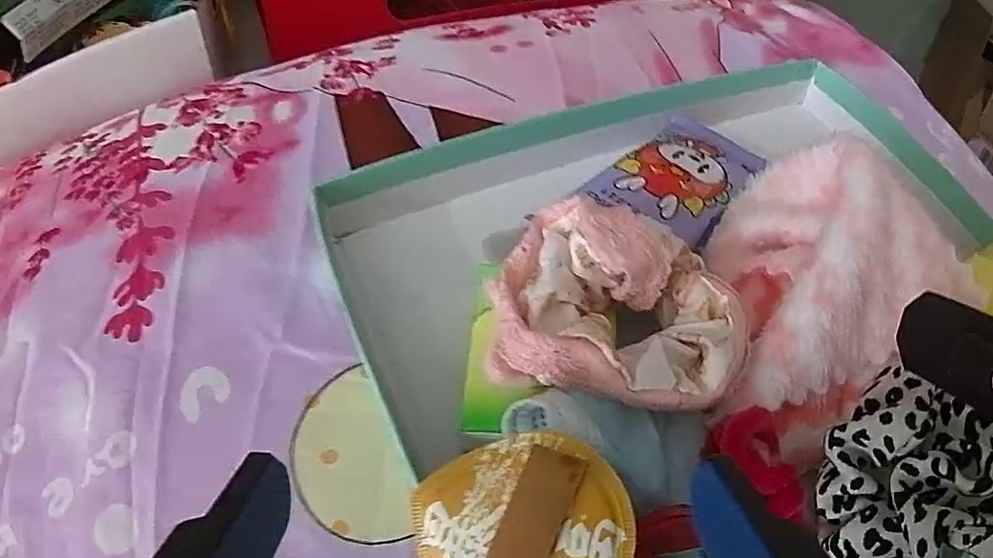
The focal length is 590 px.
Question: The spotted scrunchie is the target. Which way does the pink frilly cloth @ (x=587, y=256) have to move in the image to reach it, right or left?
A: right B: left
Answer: A

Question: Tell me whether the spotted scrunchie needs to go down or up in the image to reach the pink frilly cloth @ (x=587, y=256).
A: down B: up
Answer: B

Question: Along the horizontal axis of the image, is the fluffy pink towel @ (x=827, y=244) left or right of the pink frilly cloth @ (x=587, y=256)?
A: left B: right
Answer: B

